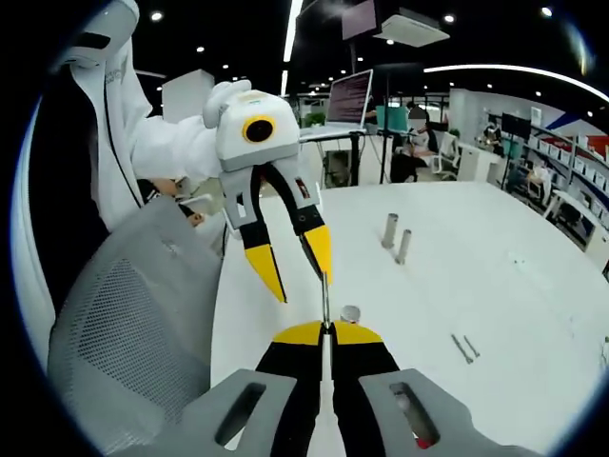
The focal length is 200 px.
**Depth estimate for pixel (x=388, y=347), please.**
199 millimeters

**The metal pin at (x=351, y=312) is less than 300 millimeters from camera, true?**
Yes

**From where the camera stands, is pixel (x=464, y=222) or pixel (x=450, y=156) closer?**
Pixel (x=464, y=222)

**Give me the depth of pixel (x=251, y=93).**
136 millimeters

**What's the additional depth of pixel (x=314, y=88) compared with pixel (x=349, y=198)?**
3916 millimeters

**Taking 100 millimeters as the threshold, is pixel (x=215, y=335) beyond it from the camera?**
Yes

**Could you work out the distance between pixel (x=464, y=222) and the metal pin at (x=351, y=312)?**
456 millimeters

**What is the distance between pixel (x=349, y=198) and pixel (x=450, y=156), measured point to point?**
3208 millimeters

